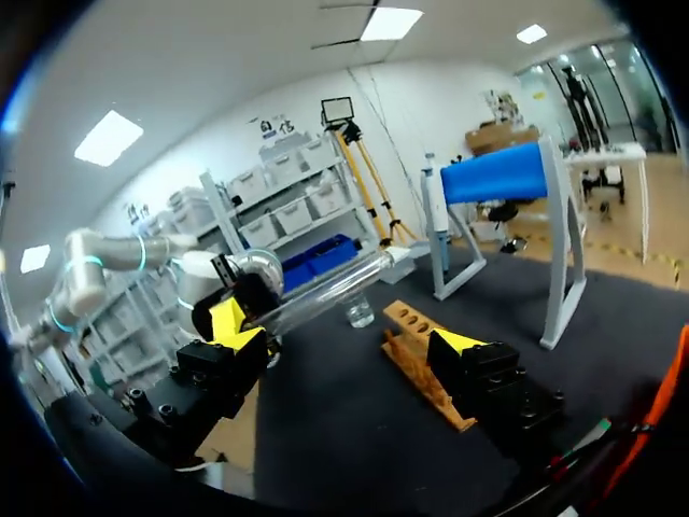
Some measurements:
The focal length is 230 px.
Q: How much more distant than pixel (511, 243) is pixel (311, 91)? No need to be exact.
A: 0.4 m
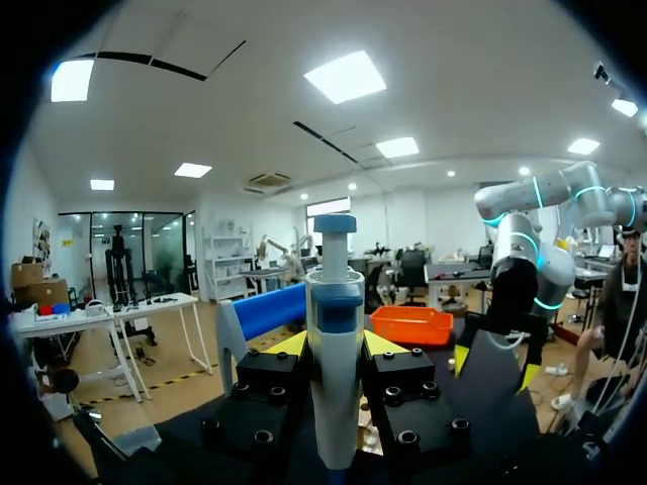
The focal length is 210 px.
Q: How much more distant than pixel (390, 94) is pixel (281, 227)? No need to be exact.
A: 4.4 m
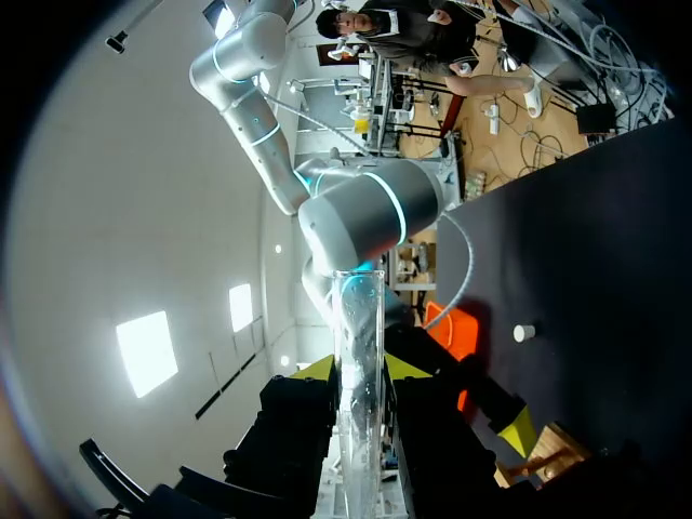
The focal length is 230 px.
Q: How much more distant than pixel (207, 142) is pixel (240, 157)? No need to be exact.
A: 0.9 m
